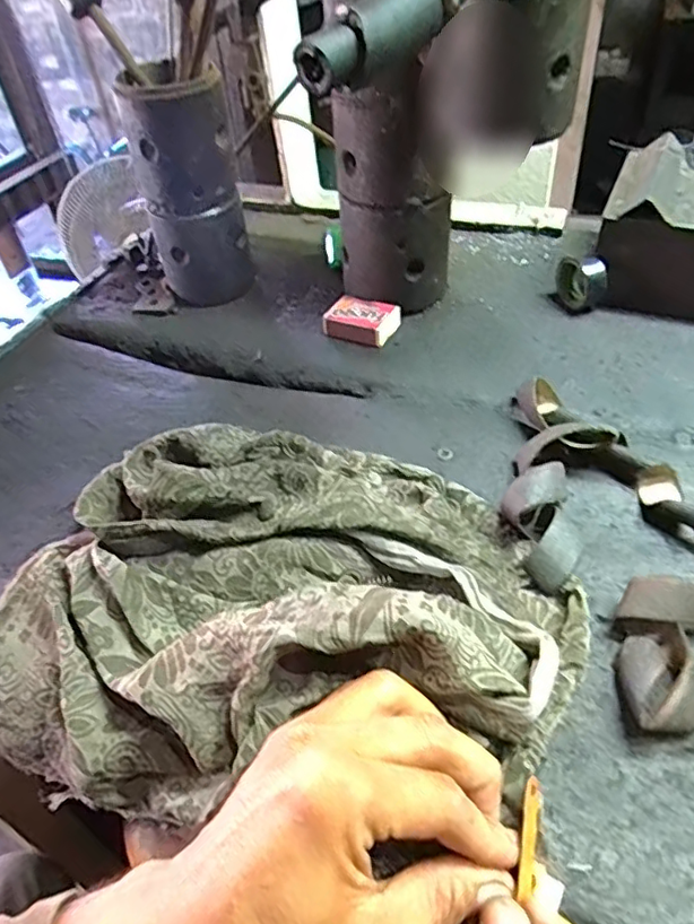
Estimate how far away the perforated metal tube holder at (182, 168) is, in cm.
52.8
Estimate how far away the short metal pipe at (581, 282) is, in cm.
51.3
